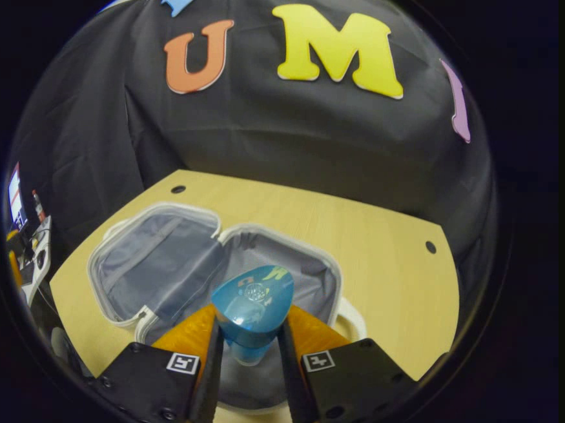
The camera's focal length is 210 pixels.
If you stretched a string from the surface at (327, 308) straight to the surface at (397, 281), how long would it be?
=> The straight-line distance between the surface at (327, 308) and the surface at (397, 281) is 20.8 cm.
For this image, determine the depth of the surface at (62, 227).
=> The surface at (62, 227) is at a depth of 66.0 cm.
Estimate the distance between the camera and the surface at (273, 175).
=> The camera sees the surface at (273, 175) at a depth of 70.1 cm.
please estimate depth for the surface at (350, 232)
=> The camera sees the surface at (350, 232) at a depth of 48.1 cm.
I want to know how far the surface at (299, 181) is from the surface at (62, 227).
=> distance from the surface at (299, 181) to the surface at (62, 227) is roughly 121.5 cm
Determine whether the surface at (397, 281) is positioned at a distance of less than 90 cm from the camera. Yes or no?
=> yes
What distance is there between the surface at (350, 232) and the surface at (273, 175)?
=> The distance of the surface at (350, 232) from the surface at (273, 175) is about 34.5 cm.
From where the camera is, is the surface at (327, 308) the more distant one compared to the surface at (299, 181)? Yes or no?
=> no
